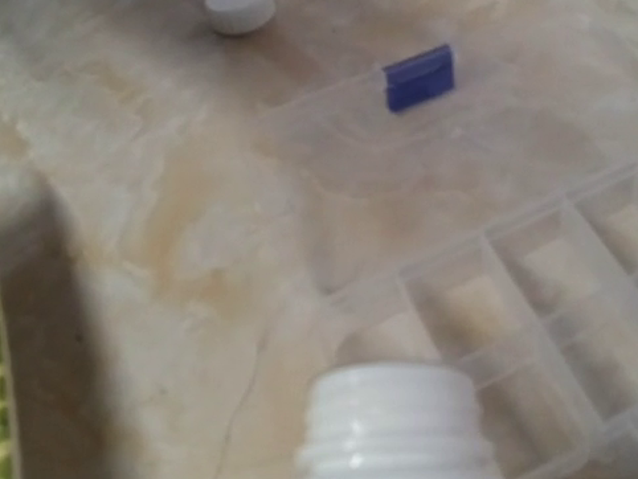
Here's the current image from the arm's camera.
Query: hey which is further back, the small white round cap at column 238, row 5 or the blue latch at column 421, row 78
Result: small white round cap
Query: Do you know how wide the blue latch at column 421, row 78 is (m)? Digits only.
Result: 0.024
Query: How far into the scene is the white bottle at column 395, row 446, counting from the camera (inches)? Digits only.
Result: 3.3
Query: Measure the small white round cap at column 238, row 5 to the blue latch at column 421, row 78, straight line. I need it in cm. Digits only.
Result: 10.4
